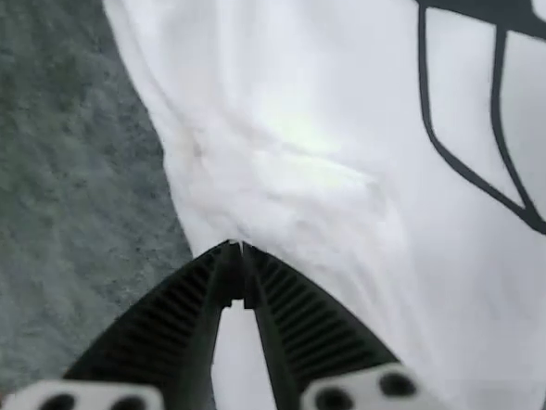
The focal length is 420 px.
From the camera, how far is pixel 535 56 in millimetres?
115

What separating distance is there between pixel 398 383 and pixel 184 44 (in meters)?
0.103

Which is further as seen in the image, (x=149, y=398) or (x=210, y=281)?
(x=210, y=281)

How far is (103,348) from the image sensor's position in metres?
0.088

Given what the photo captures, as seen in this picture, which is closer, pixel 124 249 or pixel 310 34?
pixel 310 34

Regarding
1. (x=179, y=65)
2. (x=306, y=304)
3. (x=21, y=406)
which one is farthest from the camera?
(x=179, y=65)

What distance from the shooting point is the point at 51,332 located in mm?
197

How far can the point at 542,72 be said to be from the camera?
0.117 m

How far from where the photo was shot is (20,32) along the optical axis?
128 mm

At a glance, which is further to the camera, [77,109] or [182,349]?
[77,109]

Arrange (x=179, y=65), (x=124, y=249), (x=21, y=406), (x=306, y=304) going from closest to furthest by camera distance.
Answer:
(x=21, y=406) → (x=306, y=304) → (x=179, y=65) → (x=124, y=249)

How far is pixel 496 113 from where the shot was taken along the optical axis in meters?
0.124

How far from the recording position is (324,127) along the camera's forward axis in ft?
0.416

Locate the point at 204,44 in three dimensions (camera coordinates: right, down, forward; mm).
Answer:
(-20, -46, 121)

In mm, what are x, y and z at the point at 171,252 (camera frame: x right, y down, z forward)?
(-39, 18, 164)

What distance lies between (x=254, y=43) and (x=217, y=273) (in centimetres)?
6.6

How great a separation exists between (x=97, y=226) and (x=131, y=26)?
0.077 metres

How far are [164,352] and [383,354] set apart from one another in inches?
1.78

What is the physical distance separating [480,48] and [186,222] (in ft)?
0.350

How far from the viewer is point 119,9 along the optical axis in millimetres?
120

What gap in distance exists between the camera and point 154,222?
158 millimetres

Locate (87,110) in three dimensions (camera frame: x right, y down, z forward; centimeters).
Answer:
(-6.1, -3.1, 13.9)

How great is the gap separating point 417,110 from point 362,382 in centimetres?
8.1
